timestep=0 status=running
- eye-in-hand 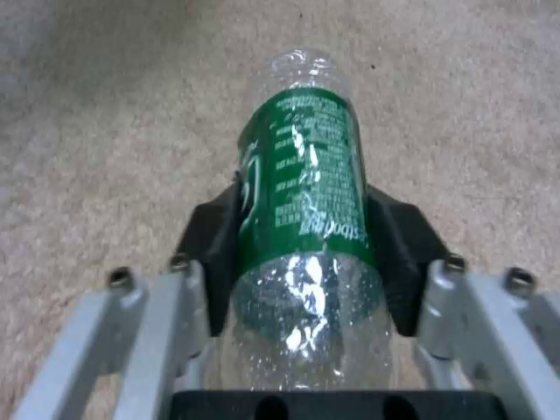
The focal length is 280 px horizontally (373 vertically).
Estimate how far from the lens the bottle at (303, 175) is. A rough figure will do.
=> Approximately 10 cm
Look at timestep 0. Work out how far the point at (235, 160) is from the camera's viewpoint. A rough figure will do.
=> Approximately 18 cm
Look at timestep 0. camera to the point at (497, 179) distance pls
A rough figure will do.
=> Approximately 18 cm
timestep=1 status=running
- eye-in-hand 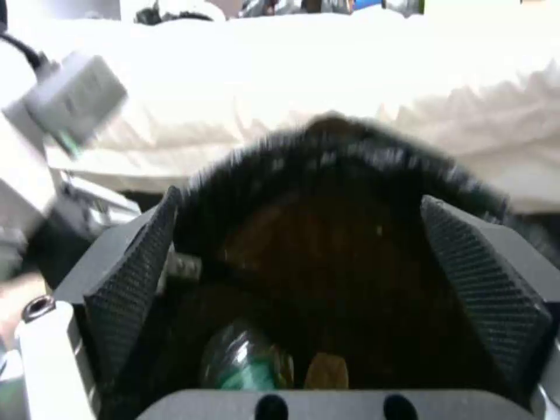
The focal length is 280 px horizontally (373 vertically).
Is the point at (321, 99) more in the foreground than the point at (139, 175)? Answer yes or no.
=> Yes
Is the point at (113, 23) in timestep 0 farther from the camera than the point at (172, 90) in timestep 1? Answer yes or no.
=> No
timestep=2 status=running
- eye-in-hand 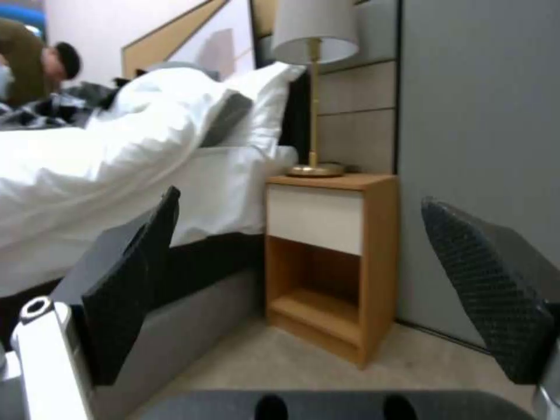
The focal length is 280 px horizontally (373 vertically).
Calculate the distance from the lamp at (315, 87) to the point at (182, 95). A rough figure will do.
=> Approximately 46 cm
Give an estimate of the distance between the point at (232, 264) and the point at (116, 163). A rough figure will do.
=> Approximately 47 cm
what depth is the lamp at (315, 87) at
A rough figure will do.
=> Approximately 101 cm
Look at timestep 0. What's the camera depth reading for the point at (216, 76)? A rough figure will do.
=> Approximately 21 cm
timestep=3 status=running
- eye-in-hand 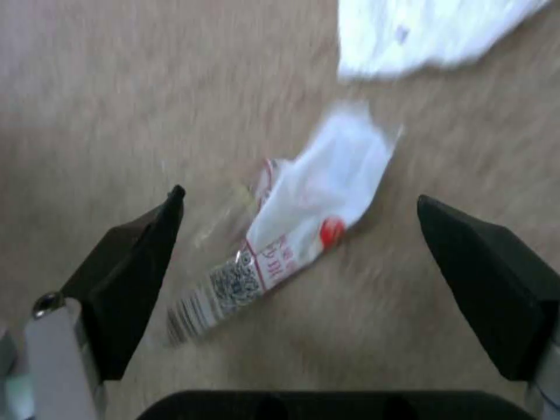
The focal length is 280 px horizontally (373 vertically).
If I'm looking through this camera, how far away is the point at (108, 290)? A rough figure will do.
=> Approximately 7 cm
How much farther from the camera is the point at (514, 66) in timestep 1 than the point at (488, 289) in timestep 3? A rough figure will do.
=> 27 cm
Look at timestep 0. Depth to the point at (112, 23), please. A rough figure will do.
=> Approximately 23 cm
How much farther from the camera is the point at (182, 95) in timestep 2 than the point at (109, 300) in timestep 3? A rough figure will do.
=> 75 cm
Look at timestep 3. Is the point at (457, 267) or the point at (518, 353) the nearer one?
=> The point at (518, 353)
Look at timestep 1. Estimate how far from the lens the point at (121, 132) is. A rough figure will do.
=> Approximately 48 cm
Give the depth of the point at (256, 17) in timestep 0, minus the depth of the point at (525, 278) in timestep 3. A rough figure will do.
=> 17 cm
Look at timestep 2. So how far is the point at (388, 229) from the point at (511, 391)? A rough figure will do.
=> Approximately 44 cm
